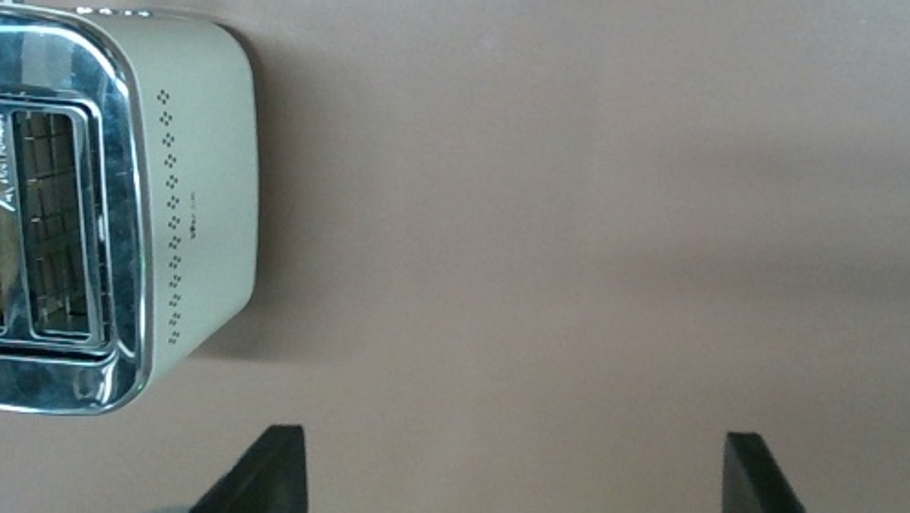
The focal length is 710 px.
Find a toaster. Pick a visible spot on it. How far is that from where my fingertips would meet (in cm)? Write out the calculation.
Where the fingertips would meet: at (515, 470), depth ≈ 16.4 cm
Toaster: at (112, 125), depth ≈ 40.3 cm
Forward = object depth − fingertip depth = 40.3 − 16.4 = 23.9 cm
Right of the fingertips ≈ -24.6 cm
Down from the fingertips ≈ -10.6 cm
Distance = √(forward² + right² + down²) = √(23.9² + (-24.6)² + (-10.6)²) = 35.9 cm
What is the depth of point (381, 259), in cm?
60.4
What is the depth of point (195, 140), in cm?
46.7
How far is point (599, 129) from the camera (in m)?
0.577
